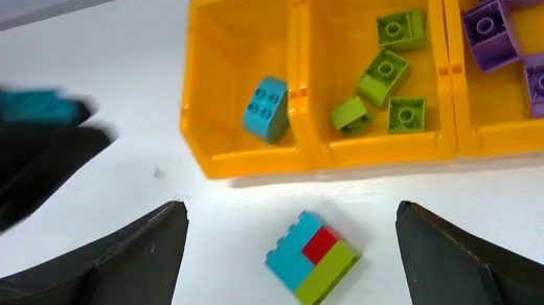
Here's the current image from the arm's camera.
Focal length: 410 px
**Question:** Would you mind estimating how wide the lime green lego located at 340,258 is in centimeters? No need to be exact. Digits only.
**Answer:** 2

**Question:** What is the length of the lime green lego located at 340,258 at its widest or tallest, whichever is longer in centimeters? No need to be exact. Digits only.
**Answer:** 6

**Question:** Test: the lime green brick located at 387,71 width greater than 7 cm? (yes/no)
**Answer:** no

